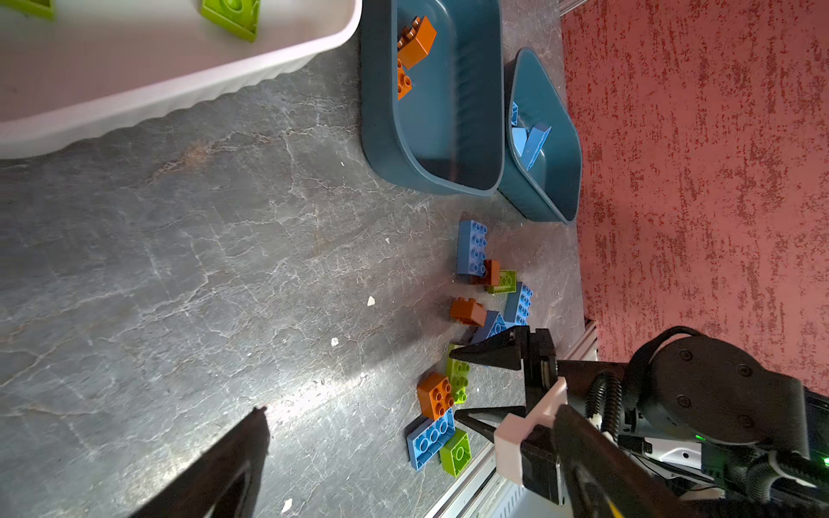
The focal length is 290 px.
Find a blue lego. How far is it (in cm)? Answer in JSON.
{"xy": [433, 434], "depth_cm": 32.5}
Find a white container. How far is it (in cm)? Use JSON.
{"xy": [102, 69], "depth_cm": 15.9}
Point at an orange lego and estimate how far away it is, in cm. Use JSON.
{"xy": [435, 398], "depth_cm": 30.7}
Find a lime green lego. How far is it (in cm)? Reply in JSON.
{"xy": [456, 454], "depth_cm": 33.0}
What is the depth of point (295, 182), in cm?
23.3
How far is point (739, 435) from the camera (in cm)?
17.3
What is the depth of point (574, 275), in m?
0.667
